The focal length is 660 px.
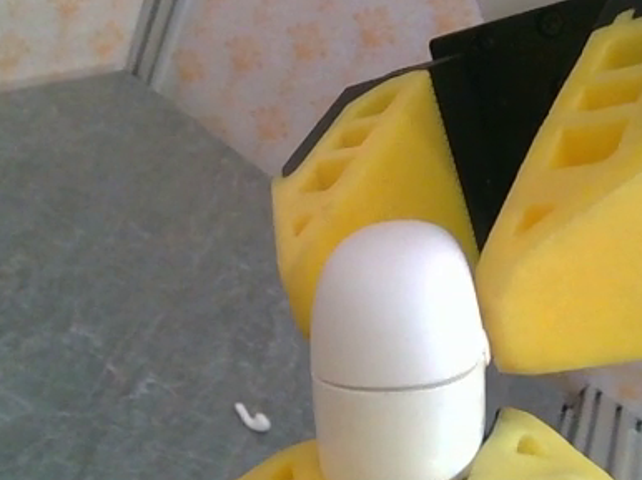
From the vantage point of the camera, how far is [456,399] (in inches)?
2.90

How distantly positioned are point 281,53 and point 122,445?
522mm

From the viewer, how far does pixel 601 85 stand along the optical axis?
0.098 metres

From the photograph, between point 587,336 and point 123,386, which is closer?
point 587,336

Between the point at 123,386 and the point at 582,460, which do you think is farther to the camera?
the point at 123,386

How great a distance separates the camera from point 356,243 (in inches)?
3.08

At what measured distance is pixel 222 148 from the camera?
2.770 feet

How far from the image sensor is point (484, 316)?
3.27 inches

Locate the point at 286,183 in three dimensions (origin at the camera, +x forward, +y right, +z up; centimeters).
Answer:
(13.5, -0.7, 1.2)

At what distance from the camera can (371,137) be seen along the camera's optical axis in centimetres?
13.1

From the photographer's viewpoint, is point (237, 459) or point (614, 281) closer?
point (614, 281)

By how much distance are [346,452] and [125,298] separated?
0.549 metres

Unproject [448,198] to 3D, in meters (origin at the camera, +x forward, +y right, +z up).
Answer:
(0.142, 0.028, 0.009)

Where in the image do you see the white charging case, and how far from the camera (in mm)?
[396,342], 72 mm

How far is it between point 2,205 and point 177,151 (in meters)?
0.225

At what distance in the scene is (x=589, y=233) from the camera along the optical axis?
0.261 ft

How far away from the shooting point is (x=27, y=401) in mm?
486

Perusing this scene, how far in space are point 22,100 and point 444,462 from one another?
0.776 m
